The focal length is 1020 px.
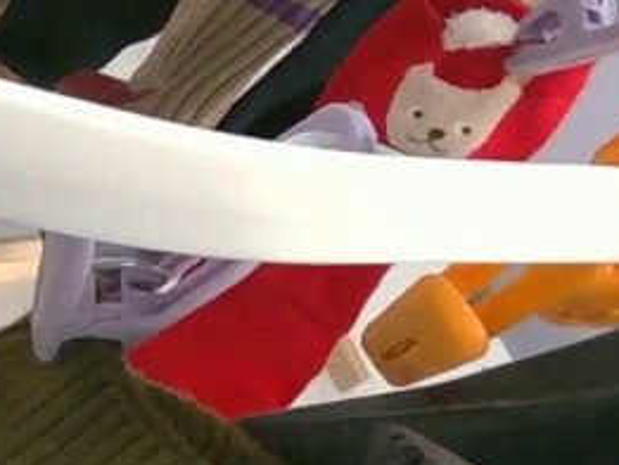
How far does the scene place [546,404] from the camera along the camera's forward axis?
0.176 m

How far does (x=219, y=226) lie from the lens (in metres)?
0.120

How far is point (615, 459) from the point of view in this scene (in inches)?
7.10

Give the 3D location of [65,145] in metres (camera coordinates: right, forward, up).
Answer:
(-0.027, 0.111, 0.010)

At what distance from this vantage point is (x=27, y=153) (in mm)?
111

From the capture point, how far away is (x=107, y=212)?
114mm

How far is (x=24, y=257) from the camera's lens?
64.8cm

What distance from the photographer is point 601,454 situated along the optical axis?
0.590 feet

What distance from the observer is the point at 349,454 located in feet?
0.584

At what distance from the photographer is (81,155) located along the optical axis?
111 millimetres
